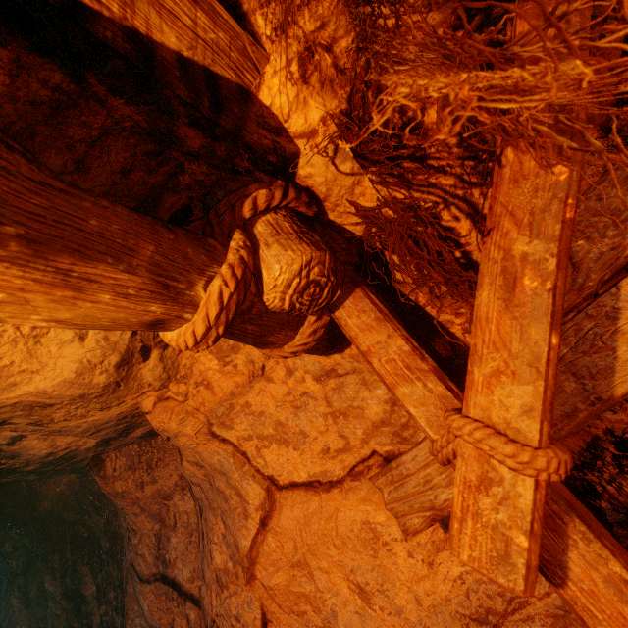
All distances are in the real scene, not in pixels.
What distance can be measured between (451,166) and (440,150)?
0.08 m

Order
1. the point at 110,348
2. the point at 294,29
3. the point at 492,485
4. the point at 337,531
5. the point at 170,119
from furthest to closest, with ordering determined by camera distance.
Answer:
the point at 110,348, the point at 337,531, the point at 170,119, the point at 294,29, the point at 492,485

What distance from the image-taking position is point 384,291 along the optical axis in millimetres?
1524

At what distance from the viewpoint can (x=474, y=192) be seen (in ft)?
3.78

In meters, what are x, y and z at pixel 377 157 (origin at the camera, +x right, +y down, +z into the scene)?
(0.21, -0.51, 1.02)

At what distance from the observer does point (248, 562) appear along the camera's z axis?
6.12 ft

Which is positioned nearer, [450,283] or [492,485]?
[492,485]

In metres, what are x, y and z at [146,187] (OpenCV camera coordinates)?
(-0.73, -0.55, 1.36)

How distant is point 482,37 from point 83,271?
111cm

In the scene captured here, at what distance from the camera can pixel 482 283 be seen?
34.0 inches

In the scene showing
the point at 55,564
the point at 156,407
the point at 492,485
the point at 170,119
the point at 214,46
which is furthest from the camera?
the point at 55,564

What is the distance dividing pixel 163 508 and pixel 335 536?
1.87 meters

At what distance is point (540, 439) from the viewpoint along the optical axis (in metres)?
0.73

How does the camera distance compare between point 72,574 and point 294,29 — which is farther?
point 72,574

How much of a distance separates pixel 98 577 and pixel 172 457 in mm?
2160

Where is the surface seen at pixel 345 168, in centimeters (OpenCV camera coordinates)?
(12, -55, 119)

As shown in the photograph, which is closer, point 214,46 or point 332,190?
point 214,46

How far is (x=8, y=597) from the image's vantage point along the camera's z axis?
504 cm

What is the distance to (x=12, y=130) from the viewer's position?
1.05m

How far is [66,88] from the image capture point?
3.37 ft

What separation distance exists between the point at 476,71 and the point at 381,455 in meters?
1.58

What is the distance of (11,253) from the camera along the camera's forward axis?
2.09 ft

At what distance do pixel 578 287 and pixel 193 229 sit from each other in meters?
1.33
